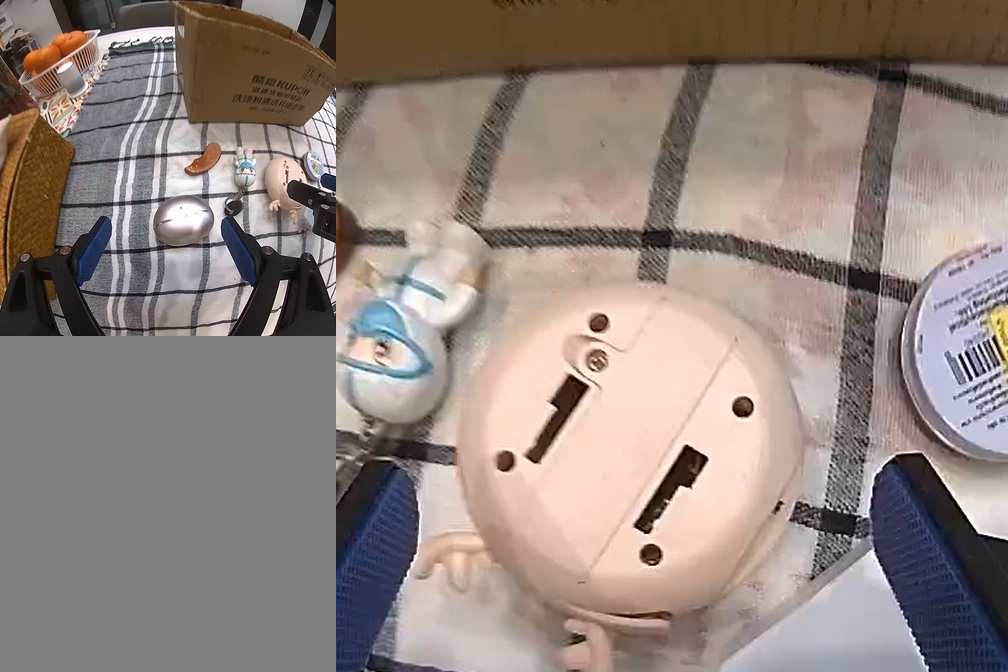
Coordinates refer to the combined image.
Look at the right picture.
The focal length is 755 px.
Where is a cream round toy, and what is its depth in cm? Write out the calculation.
Pixel: (631, 444)
Edge pixels: (509, 571), (747, 322)
Span in the image = √((747 − 509)² + (571 − 322)²) = 344 px
True span ≈ 6.9 cm
Depth = focal length × true span / span in the image = 755 × 6.9 / 344 = 15.1 cm
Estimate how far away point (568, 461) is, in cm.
14.0
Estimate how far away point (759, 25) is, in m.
0.182
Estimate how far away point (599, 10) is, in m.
0.178
